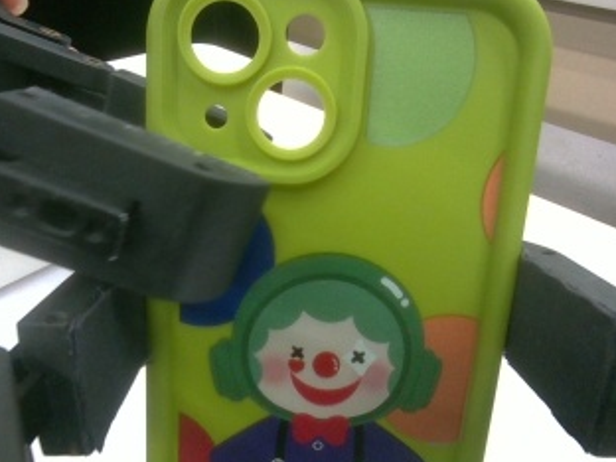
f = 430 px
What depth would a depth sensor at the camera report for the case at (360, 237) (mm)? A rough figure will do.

~77 millimeters

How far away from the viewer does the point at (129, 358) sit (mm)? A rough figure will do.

~74 millimeters

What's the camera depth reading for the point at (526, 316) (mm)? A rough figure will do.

~78 millimeters

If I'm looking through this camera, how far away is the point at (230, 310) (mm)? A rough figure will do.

~78 millimeters

